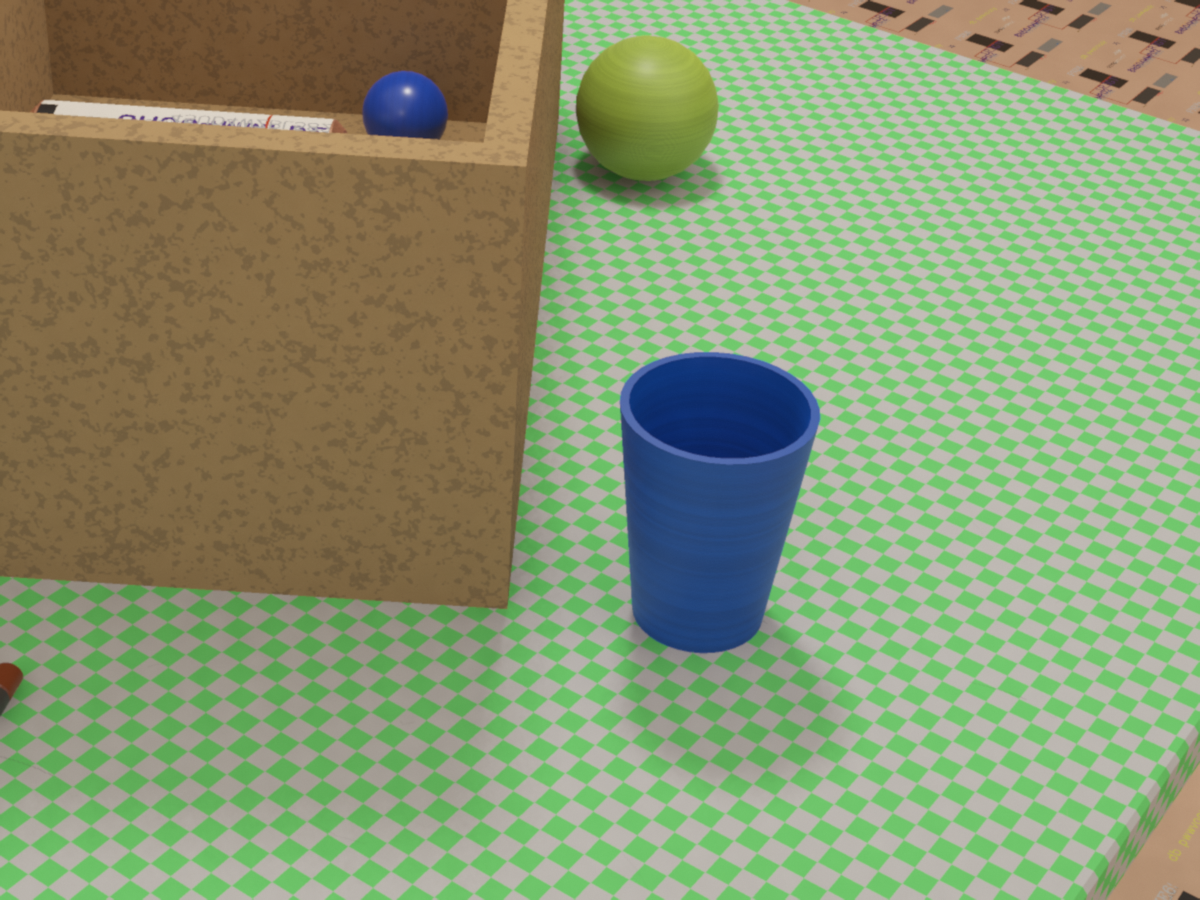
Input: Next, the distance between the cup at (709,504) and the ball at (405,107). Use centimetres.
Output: 36.4 centimetres
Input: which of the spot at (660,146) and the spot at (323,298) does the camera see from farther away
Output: the spot at (660,146)
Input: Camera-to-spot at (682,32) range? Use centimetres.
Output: 111.9 centimetres
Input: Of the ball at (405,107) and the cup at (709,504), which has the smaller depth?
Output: the cup
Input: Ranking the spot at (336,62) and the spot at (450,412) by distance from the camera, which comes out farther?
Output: the spot at (336,62)
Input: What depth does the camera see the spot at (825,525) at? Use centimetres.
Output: 76.0 centimetres
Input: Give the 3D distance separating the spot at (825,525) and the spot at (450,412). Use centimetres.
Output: 16.8 centimetres
